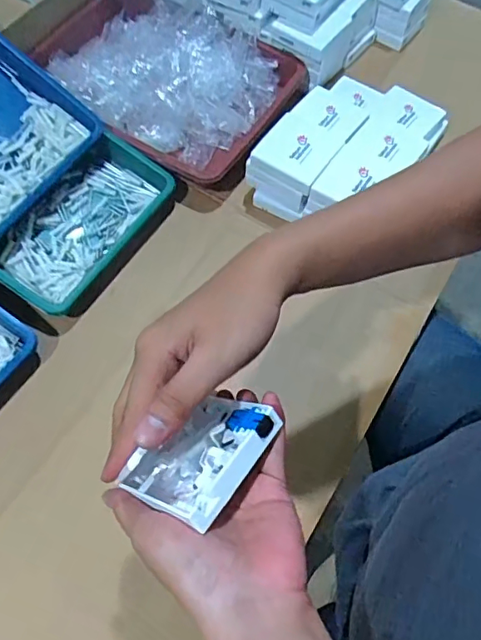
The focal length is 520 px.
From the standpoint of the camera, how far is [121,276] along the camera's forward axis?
0.647 meters

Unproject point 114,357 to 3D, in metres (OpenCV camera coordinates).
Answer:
(-0.149, 0.045, 0.619)

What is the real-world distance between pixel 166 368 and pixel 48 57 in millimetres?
618

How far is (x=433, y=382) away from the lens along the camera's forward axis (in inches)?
23.34

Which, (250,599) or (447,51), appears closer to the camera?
(250,599)

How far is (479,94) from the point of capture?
2.863 feet

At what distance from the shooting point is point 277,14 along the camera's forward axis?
0.709 metres

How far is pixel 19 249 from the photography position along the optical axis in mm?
615

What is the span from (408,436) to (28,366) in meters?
0.426

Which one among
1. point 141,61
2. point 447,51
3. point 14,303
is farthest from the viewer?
point 447,51

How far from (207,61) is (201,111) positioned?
7.2cm

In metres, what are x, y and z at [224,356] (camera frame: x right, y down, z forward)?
(-0.009, 0.021, 0.295)

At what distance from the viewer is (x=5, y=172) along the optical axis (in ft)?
2.033

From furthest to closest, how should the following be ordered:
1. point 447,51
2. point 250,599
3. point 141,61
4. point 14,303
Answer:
point 447,51 → point 141,61 → point 14,303 → point 250,599

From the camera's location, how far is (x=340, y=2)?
0.715 meters

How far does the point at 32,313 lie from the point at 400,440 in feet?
1.439

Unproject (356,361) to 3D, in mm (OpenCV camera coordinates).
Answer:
(133, 47, 604)

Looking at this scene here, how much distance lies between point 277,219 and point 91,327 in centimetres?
27.6

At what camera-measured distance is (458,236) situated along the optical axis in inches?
14.57

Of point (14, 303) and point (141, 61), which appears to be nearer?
point (14, 303)

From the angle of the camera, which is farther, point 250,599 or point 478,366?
point 478,366

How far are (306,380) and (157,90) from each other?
430mm

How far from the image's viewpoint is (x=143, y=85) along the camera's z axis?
27.31 inches
